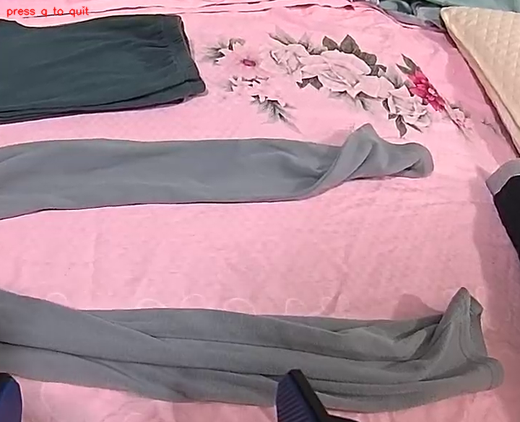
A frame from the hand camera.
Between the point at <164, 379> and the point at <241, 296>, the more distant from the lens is the point at <241, 296>.
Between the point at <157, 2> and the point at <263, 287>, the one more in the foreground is the point at <263, 287>.
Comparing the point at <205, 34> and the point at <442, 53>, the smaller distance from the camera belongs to the point at <205, 34>.
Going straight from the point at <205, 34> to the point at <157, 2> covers 10.4 cm.
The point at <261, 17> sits 60.9 cm from the camera.
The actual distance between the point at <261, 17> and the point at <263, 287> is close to 43.7 cm.
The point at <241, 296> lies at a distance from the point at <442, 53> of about 57.2 cm.
